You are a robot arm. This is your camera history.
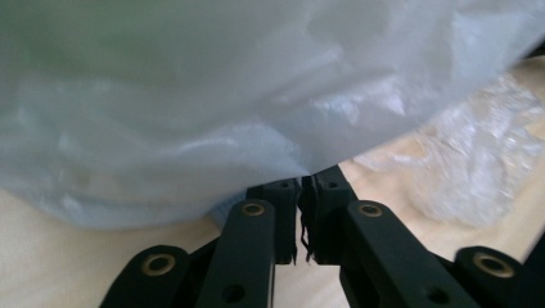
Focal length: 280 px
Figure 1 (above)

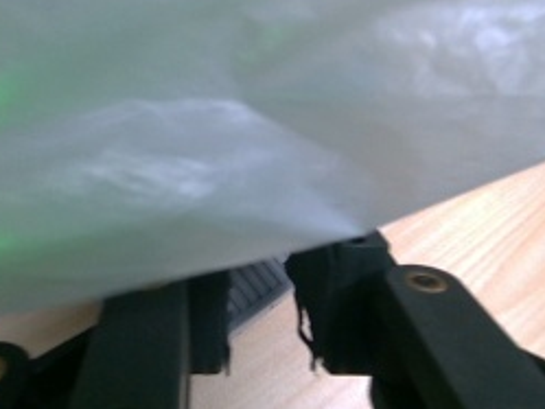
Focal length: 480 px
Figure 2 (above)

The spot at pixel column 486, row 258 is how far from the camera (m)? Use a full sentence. In this image, the depth of the spot at pixel column 486, row 258 is roughly 0.201 metres.
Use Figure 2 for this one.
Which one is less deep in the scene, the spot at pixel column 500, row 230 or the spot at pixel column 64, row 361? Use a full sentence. The nearer to the camera, of the spot at pixel column 500, row 230 and the spot at pixel column 64, row 361, is the spot at pixel column 64, row 361.
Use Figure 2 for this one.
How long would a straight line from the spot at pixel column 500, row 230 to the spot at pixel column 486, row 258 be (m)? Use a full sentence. Measured in 3D, the distance from the spot at pixel column 500, row 230 to the spot at pixel column 486, row 258 is 0.021 metres.
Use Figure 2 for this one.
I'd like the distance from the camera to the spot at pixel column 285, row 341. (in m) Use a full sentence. The distance from the camera to the spot at pixel column 285, row 341 is 0.144 metres.
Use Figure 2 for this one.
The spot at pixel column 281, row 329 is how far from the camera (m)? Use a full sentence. The spot at pixel column 281, row 329 appears at a camera distance of 0.143 metres.
